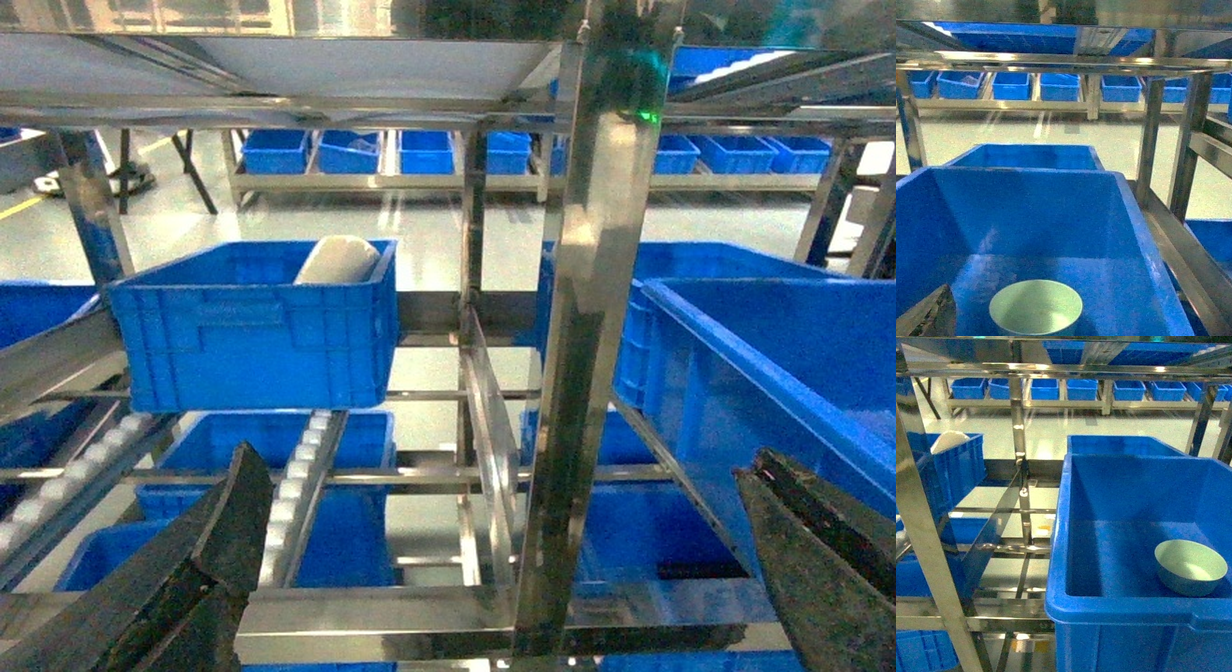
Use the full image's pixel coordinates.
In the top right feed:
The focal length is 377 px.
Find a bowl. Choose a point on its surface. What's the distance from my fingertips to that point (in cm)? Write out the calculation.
Where the fingertips would meet: at (1111, 301), depth ≈ 10.1 cm
Bowl: at (1036, 315), depth ≈ 53.5 cm
Ahead = object depth − fingertip depth = 53.5 − 10.1 = 43.4 cm
Right of the fingertips ≈ -6.7 cm
Down from the fingertips ≈ 12.0 cm
Total distance = √(ahead² + right² + down²) = √(43.4² + (-6.7)² + 12.0²) = 45.5 cm
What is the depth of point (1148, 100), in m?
1.016
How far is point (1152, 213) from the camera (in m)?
1.001
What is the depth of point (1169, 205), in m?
1.143
